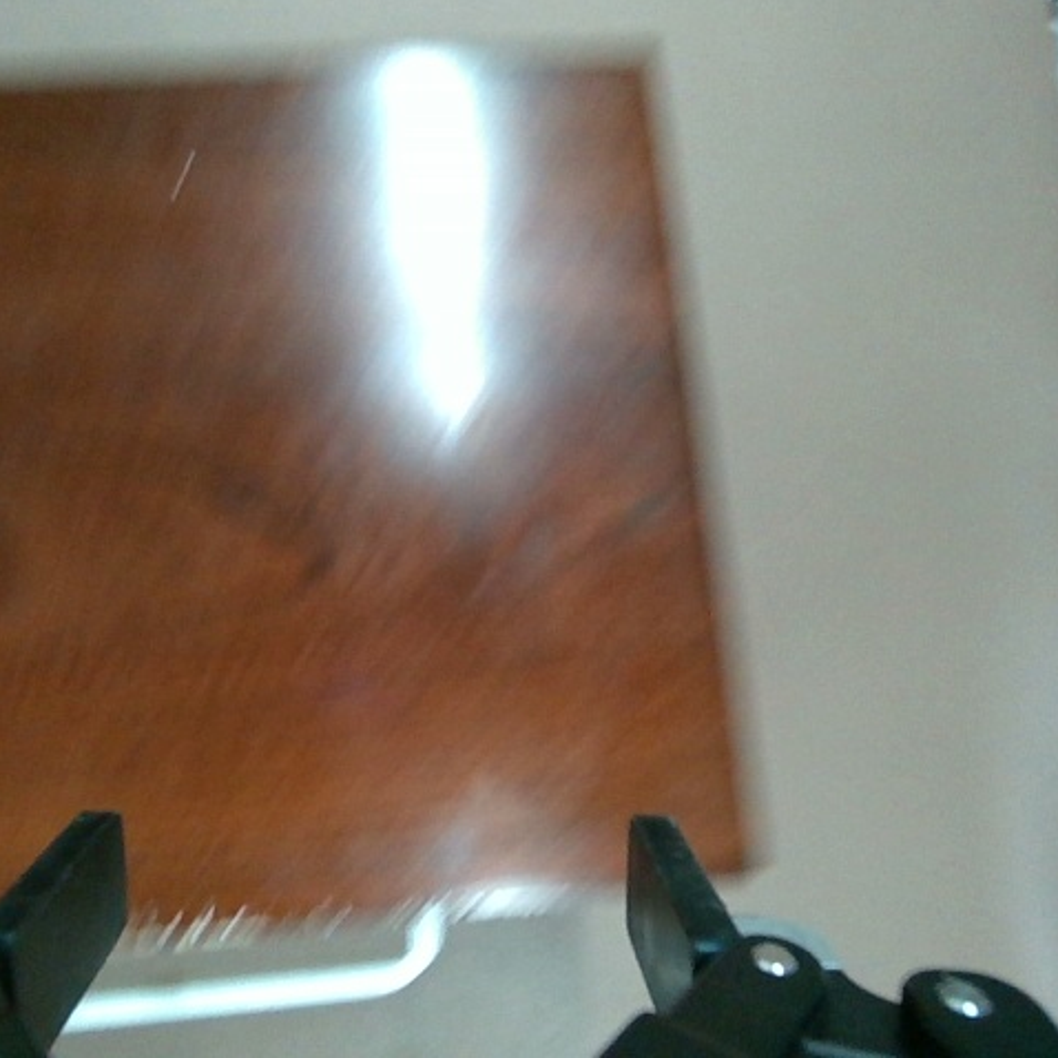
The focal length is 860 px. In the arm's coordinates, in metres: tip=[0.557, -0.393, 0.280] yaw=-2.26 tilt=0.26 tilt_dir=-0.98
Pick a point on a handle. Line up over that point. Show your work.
Handle: at (271, 983)
Spot straight below the gripper: (374, 802)
Error right in the picture ≈ -0.036 m
Error up in the picture ≈ -0.068 m
Picture right, in the arm's axes = (cos(yaw), sin(yaw)) = (cos(-2.26), sin(-2.26)) = (-0.636, -0.772)
Picture up, in the arm's axes = (-sin(yaw), cos(yaw)) = (0.772, -0.636)
Move = error right * picture right + error up * picture up = -0.036 * (-0.636, -0.772) + (-0.068) * (0.772, -0.636) = (-0.030, 0.071) m
New position = tip + move = (0.557, -0.393) + (-0.030, 0.071) = (0.527, -0.322) m
Length of the move = sqrt((-0.030)^2 + 0.071^2) = 0.077 m
Already lined up (within 0.02 m)? 0.077 >= 0.02, so no
